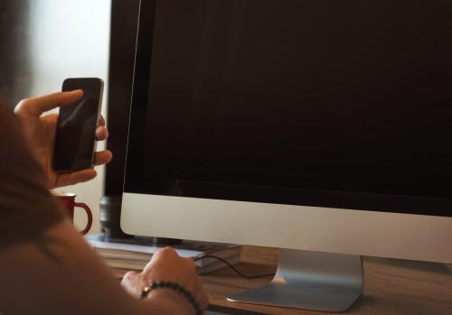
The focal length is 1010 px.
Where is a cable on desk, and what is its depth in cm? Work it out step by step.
Location: (233, 267)
Edge pixels: (196, 257), (272, 275)
Span in pixels = √((272 − 196)² + (275 − 257)²) = 78 px
True span ≈ 11.9 cm
Depth = focal length × true span / span in pixels = 1010 × 11.9 / 78 = 154.1 cm
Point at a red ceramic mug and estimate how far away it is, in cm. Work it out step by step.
Location: (71, 206)
Edge pixels: (58, 192), (90, 227)
Span in pixels = √((90 − 58)² + (227 − 192)²) = 47 px
True span ≈ 7.4 cm
Depth = focal length × true span / span in pixels = 1010 × 7.4 / 47 = 159.0 cm
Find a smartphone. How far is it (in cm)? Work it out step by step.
Location: (78, 126)
Edge pixels: (69, 171), (89, 78)
Span in pixels = √((89 − 69)² + (171 − 78)²) = 95 px
True span ≈ 14.6 cm
Depth = focal length × true span / span in pixels = 1010 × 14.6 / 95 = 155.2 cm
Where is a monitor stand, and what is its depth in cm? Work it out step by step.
Location: (310, 282)
Edge pixels: (228, 297), (362, 275)
Span in pixels = √((362 − 228)² + (297 − 275)²) = 136 px
True span ≈ 19.3 cm
Depth = focal length × true span / span in pixels = 1010 × 19.3 / 136 = 143.3 cm
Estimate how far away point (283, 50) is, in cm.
143.3
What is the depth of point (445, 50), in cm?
136.0
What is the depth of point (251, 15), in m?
1.457
